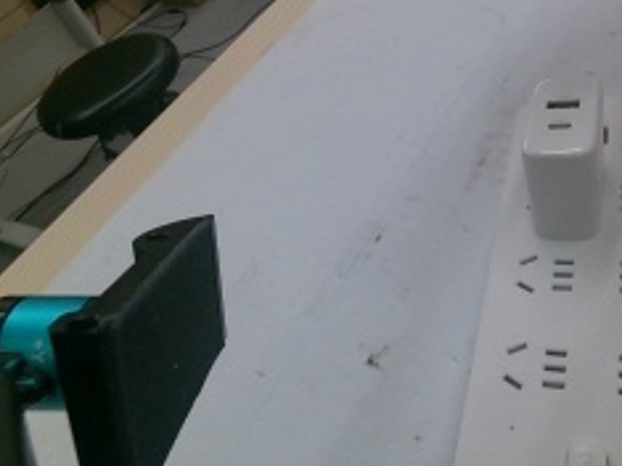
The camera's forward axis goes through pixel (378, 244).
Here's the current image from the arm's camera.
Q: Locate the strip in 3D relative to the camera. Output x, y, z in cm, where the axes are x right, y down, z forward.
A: (7.2, 5.1, 19.8)
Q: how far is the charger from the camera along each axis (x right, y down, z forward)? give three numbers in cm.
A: (6.8, -2.9, 21.2)
